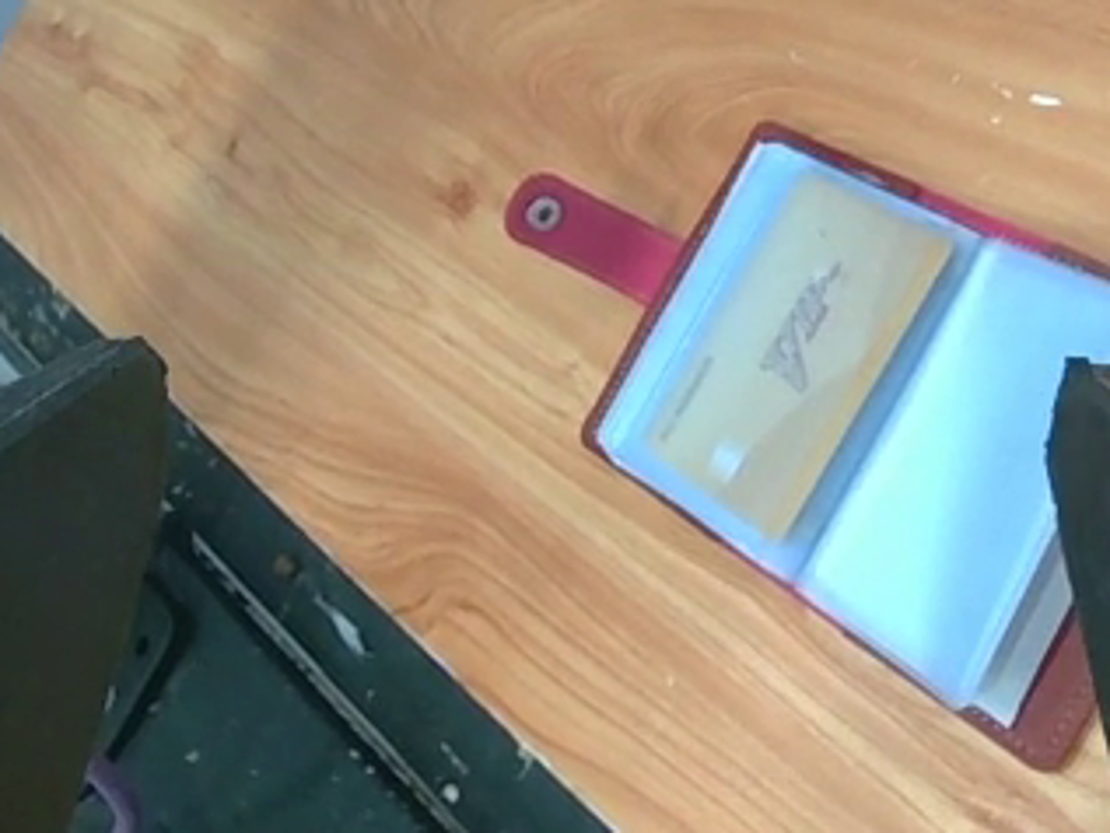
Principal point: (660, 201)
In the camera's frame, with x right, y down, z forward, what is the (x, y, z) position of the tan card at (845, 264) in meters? [0.047, 0.016, 0.381]
